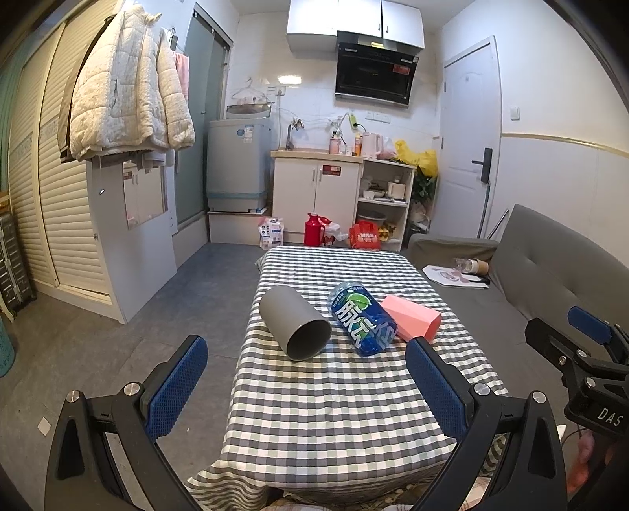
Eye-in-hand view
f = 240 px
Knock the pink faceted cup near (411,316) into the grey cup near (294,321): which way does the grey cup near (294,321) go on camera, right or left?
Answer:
Left.
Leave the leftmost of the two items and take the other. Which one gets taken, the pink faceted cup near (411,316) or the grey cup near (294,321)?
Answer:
The pink faceted cup.
